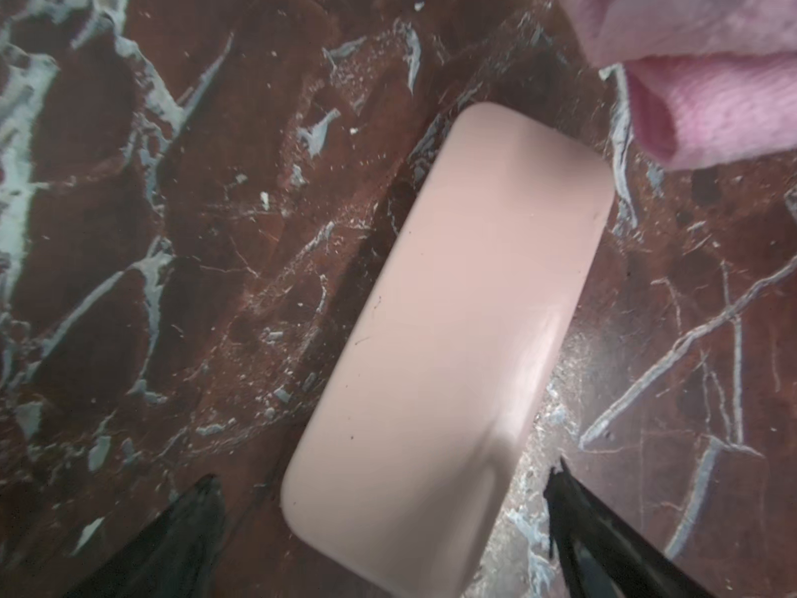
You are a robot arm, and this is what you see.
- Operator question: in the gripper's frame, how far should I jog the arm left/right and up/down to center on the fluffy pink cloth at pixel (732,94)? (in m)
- 0.081 meters to the right; 0.092 meters up
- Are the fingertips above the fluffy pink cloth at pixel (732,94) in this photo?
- no
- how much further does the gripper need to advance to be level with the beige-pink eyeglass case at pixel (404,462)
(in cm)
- 1.3 centimeters
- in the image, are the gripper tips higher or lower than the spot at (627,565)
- higher
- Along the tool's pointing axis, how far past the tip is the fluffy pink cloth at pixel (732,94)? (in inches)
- 1.1 inches
